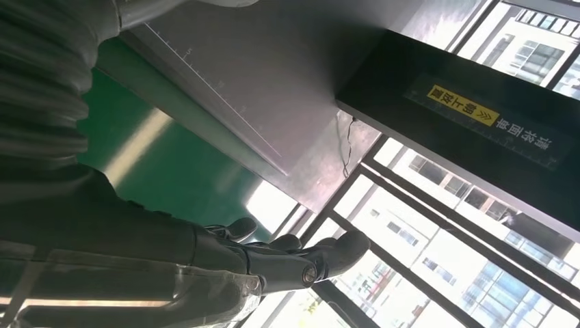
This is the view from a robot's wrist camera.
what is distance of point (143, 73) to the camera About 24.6 cm from the camera.
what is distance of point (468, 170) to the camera About 37.7 cm from the camera.
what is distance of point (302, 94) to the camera About 40.4 cm from the camera.
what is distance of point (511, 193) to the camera About 35.6 cm from the camera.
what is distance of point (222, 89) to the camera About 29.7 cm from the camera.
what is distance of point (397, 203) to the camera About 269.3 cm from the camera.
